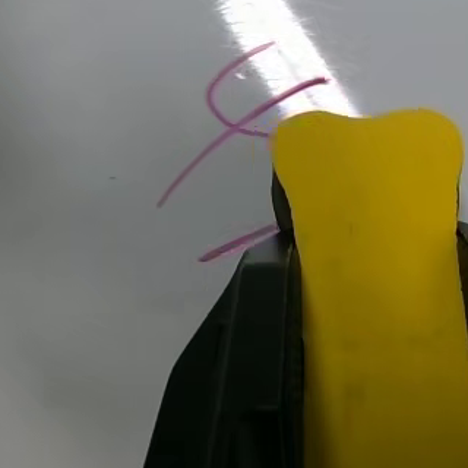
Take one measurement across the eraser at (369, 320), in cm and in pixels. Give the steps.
Real span ≈ 2.4 cm
Endpoints: (305, 325), (464, 313)
Span in the image = sqrt((464 - 305)^2 + (325 - 313)^2) = 159 px
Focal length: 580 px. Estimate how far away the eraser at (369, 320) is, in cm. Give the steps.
Distance = focal length * real span / span in the image = 580 * 2.4 / 159 = 8.8 cm
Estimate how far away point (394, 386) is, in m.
0.081
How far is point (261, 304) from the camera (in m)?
0.074
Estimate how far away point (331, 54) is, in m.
0.144
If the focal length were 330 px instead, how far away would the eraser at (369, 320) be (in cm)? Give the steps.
Distance = focal length * real span / span in the image = 330 * 2.4 / 159 = 5.0 cm
